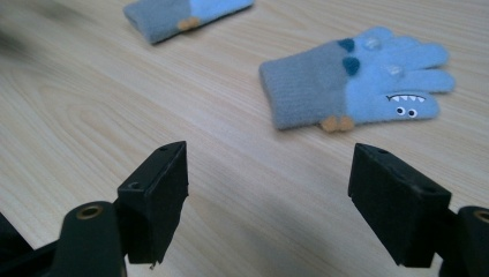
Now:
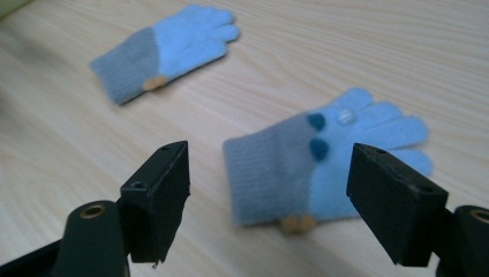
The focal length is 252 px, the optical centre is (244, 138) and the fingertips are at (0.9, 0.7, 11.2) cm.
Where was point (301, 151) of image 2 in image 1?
[334, 69]
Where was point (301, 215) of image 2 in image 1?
[340, 116]
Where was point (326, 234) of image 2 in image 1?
[364, 137]
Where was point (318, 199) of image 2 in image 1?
[354, 105]
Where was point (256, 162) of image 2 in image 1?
[292, 78]
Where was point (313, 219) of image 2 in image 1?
[351, 120]
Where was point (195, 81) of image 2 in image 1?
[224, 26]
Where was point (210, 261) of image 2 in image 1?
[252, 160]
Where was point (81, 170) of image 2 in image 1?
[119, 95]
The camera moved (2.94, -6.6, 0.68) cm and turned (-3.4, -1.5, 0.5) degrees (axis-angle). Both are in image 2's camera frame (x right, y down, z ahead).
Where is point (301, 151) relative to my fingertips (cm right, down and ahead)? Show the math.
Same point in image 1: (334, 69)
Lens distortion: small
With the camera's turn undone = (334, 69) rotated by (3.4, 1.5, -0.5) degrees = (343, 51)
Disparity in y = 51 - 151 = -100 px
Pixels from centre = 51 - 138 = -87 px
Depth = (focal length * move down - pixels from centre * move ahead) / disparity = (252 * (-6.6) - (-87) * 0.68) / (-100) = (-1663.2 - (-59.16)) / (-100) = -1604.04 / (-100) = 16.0 cm
Right of the camera = (x - centre x) * depth / focal length = (301 - 244) * 16.0 / 252 = 3.6 cm
Down from the camera = (y - centre y) * depth / focal length = (151 - 138) * 16.0 / 252 = 0.8 cm
Offset = (right, down, depth) - fingertips = (3.6, 0.8, 16.0) - (0.9, 0.7, 11.2) = (2.7, 0.1, 4.8) cm
Is that point where the fingertips would close? no
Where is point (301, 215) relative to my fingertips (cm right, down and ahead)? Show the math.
Same point in image 1: (340, 116)
Lens distortion: small
With the camera's turn undone = (340, 116) rotated by (3.4, 1.5, -0.5) degrees = (348, 100)
Disparity in y = 100 - 215 = -115 px
Pixels from centre = 100 - 138 = -38 px
Depth = (focal length * move down - pixels from centre * move ahead) / disparity = (252 * (-6.6) - (-38) * 0.68) / (-115) = (-1663.2 - (-25.84)) / (-115) = -1637.36 / (-115) = 14.2 cm
Right of the camera = (x - centre x) * depth / focal length = (301 - 244) * 14.2 / 252 = 3.2 cm
Down from the camera = (y - centre y) * depth / focal length = (215 - 138) * 14.2 / 252 = 4.3 cm
Offset = (right, down, depth) - fingertips = (3.2, 4.3, 14.2) - (0.9, 0.7, 11.2) = (2.3, 3.6, 3.0) cm
Is that point where the fingertips would close? no
